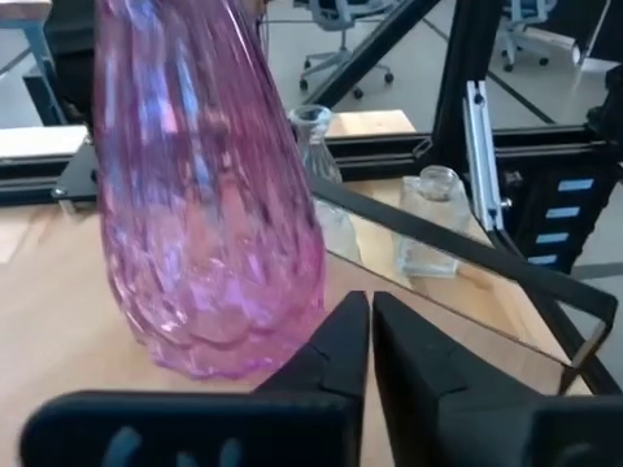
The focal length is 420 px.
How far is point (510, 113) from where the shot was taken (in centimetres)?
259.5

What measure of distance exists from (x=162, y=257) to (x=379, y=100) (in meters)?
2.71

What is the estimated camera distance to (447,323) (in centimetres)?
14.8

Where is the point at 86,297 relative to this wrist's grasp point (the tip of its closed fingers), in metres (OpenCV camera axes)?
(-0.101, 0.004, 0.053)

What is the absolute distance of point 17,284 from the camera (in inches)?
6.60

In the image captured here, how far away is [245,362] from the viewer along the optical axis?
0.385 feet

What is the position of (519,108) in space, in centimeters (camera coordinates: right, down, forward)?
(135.2, -81.3, 264.9)

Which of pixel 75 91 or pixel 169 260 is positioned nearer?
pixel 169 260

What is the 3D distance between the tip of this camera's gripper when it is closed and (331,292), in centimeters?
5.4

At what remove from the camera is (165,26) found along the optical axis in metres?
0.08

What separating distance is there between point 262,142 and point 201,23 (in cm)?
2.6

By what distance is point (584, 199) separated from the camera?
1.766 ft

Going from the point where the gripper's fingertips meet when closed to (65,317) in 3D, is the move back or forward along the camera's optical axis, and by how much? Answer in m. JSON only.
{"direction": "forward", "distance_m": 0.046}

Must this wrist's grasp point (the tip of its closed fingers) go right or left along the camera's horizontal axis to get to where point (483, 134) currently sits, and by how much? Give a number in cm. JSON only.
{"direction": "right", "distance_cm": 16.3}

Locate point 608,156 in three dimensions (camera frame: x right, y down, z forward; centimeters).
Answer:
(37.7, -9.8, 51.1)

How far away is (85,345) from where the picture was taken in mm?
145

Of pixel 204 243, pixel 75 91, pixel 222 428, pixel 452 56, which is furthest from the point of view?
pixel 452 56

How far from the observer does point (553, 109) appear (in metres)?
2.64

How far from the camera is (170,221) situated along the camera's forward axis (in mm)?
101

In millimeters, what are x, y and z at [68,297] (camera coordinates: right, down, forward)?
(-91, 24, 162)

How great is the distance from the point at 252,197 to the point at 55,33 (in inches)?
14.33

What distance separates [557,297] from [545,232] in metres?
0.52

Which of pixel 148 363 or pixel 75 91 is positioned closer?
pixel 148 363

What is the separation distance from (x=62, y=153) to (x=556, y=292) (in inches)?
21.23

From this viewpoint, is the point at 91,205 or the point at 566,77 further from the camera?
the point at 566,77

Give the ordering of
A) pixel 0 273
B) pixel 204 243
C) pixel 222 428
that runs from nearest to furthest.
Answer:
pixel 222 428, pixel 204 243, pixel 0 273
